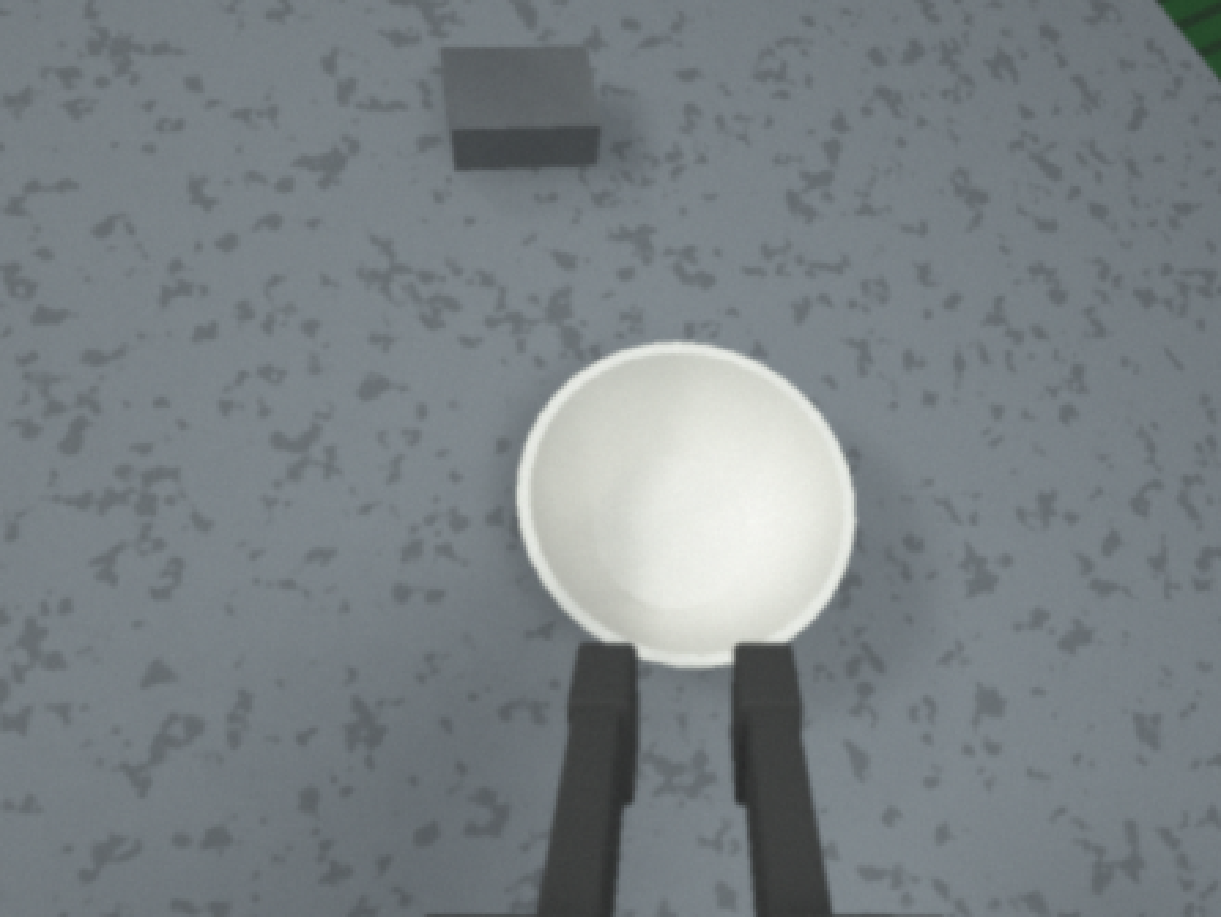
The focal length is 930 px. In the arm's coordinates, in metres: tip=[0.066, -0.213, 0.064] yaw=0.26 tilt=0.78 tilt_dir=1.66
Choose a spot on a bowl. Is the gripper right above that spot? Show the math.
Bowl: pixel (685, 502)
Spot straight below the gripper: (613, 748)
Offset right in the picture ~ 0.019 m
Offset up in the picture ~ 0.072 m
Picture right, in the arm's axes = (cos(yaw), sin(yaw)) = (cos(0.26), sin(0.26)) = (0.966, 0.257)
Picture up, in the arm's axes = (-sin(yaw), cos(yaw)) = (-0.257, 0.966)
Move = offset right * picture right + offset up * picture up = 0.019 * (0.966, 0.257) + 0.072 * (-0.257, 0.966) = (0.000, 0.074) m
Goal = tip + move = (0.066, -0.213) + (0.000, 0.074) = (0.066, -0.139) m
Distance to move = sqrt(0.000**2 + 0.074**2) = 0.074 m
Lined up (within 0.02 m)? 0.074 >= 0.02, so no
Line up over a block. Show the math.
Block: pixel (521, 108)
Spot straight below the gripper: (613, 748)
Offset right in the picture ~ -0.036 m
Offset up in the picture ~ 0.193 m
Picture right, in the arm's axes = (cos(yaw), sin(yaw)) = (cos(0.26), sin(0.26)) = (0.966, 0.257)
Picture up, in the arm's axes = (-sin(yaw), cos(yaw)) = (-0.257, 0.966)
Move = offset right * picture right + offset up * picture up = -0.036 * (0.966, 0.257) + 0.193 * (-0.257, 0.966) = (-0.084, 0.177) m
Goal = tip + move = (0.066, -0.213) + (-0.084, 0.177) = (-0.018, -0.036) m
Distance to move = sqrt((-0.084)**2 + 0.177**2) = 0.196 m
Already lined up (within 0.02 m)? 0.196 >= 0.02, so no
